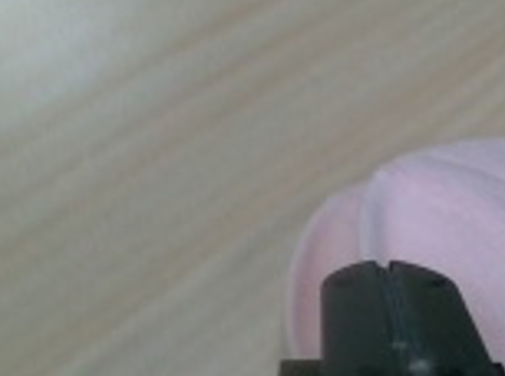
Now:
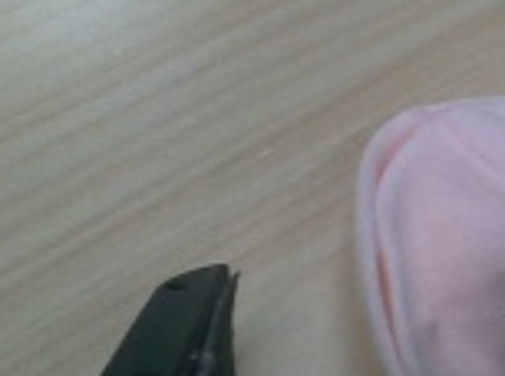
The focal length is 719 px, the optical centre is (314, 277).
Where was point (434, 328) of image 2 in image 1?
out of view
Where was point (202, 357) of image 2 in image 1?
on the gripper
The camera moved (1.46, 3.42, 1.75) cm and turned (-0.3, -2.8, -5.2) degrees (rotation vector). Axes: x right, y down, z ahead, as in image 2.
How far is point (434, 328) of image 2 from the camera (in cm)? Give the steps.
Match in image 1: out of view, so can't triangulate
Estimated depth ≈ 9.8 cm
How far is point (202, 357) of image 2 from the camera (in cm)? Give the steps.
Match in image 1: it moves with the camera, so can't triangulate
Estimated depth ≈ 7.9 cm
